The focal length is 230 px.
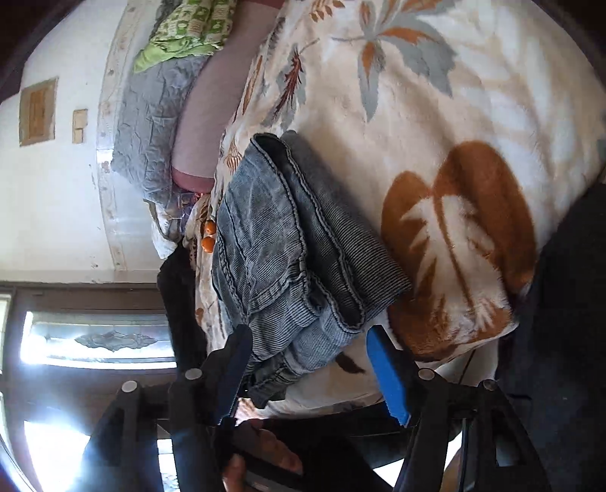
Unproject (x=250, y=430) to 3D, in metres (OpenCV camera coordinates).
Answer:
(-0.061, 0.174, 0.198)

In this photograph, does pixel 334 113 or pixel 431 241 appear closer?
pixel 431 241

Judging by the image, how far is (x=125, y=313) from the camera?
3.649ft

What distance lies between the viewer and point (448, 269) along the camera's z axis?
0.098 m

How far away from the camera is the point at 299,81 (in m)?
0.208

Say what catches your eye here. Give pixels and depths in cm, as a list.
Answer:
- pants [299, 260]: 13.7 cm

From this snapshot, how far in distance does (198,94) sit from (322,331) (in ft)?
2.409

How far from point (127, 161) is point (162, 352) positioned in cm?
103.8

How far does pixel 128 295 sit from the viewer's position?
1181 millimetres

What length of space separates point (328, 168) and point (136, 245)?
1455mm

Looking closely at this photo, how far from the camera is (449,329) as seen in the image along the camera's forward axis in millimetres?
106

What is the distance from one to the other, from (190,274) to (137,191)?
41.0 cm

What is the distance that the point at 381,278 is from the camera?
0.113m

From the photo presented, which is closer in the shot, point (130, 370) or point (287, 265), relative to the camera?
point (287, 265)

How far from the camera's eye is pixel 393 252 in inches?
4.81

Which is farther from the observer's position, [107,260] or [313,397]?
[107,260]

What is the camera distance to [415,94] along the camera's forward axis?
91 mm

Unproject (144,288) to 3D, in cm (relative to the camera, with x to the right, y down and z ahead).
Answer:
(-108.1, 14.5, 126.7)
